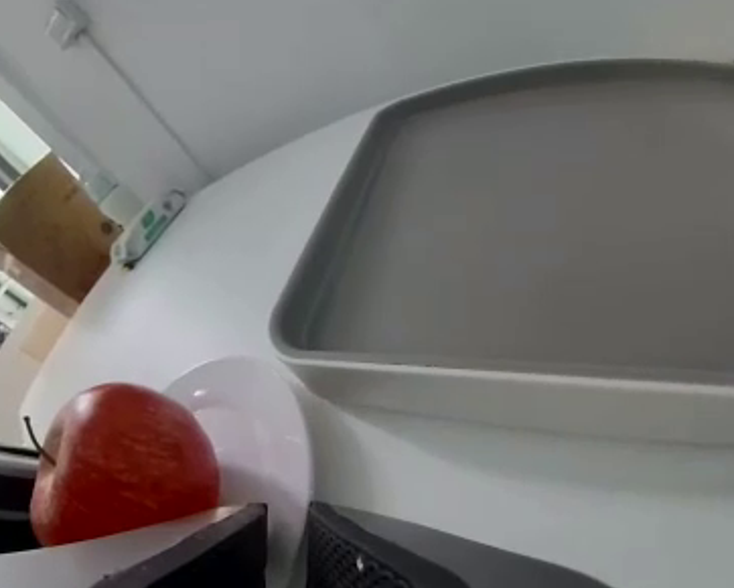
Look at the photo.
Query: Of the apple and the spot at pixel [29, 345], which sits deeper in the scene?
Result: spot at pixel [29, 345]
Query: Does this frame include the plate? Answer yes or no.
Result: Yes.
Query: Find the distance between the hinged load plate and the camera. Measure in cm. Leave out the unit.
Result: Not visible.
